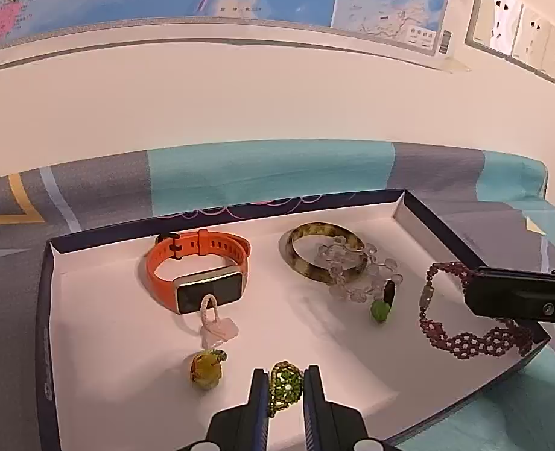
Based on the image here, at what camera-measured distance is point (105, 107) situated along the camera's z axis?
270mm

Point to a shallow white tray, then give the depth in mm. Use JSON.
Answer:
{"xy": [81, 330], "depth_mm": 193}

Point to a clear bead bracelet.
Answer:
(362, 276)

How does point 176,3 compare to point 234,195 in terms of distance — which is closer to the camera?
point 176,3

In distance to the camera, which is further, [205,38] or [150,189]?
[150,189]

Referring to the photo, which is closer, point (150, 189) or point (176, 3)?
point (176, 3)

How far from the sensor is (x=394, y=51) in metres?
0.34

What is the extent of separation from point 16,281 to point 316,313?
213mm

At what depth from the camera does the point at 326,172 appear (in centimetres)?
36.3

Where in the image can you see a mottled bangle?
[317, 255]

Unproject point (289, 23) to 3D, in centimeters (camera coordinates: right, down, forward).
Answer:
(0.9, -17.8, 28.9)

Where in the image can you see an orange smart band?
(199, 270)

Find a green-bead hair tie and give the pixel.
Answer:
[383, 306]

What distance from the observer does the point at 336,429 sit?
0.08m

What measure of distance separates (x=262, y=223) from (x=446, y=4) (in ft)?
1.02

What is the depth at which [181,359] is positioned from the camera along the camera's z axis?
18.9 centimetres

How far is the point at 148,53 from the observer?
261 millimetres

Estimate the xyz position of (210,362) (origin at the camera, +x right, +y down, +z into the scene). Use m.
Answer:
(-0.035, 0.070, 0.180)

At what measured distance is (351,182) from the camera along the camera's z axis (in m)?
0.38

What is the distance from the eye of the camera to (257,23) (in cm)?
27.9

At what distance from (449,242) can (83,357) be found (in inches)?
11.00

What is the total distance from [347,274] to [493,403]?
0.13m

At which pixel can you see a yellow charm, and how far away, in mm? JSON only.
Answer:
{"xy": [208, 369], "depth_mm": 176}
